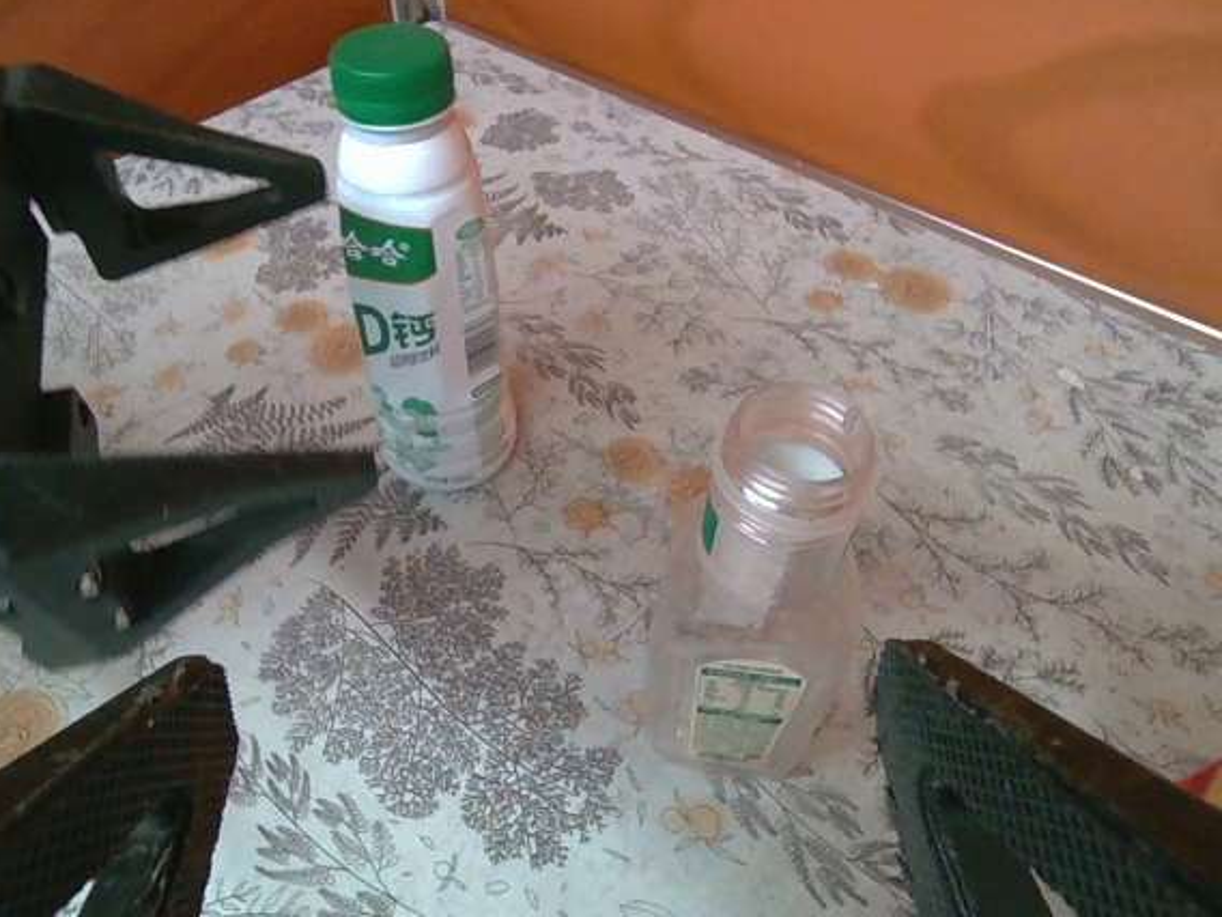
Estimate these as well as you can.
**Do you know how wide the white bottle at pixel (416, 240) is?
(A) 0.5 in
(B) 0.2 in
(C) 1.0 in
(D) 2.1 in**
(D) 2.1 in

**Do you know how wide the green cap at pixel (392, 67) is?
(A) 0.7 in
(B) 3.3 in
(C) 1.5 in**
(C) 1.5 in

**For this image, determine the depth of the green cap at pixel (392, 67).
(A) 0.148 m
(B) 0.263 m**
(B) 0.263 m

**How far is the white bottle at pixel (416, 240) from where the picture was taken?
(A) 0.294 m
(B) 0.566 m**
(A) 0.294 m

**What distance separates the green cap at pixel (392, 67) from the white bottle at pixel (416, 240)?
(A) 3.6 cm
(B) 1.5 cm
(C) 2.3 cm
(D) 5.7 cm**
(D) 5.7 cm

